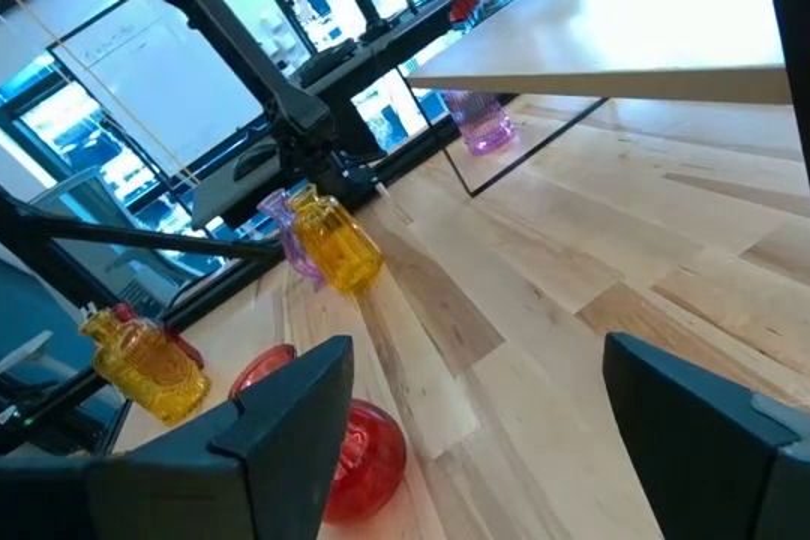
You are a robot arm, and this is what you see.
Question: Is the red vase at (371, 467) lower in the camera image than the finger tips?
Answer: Yes.

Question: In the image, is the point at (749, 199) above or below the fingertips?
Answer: The point at (749, 199) appears above the fingertips in the image.

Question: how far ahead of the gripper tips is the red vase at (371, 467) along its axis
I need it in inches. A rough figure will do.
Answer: 5 in ahead.

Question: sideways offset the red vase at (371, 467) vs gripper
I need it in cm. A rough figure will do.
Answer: 5 cm to the left.

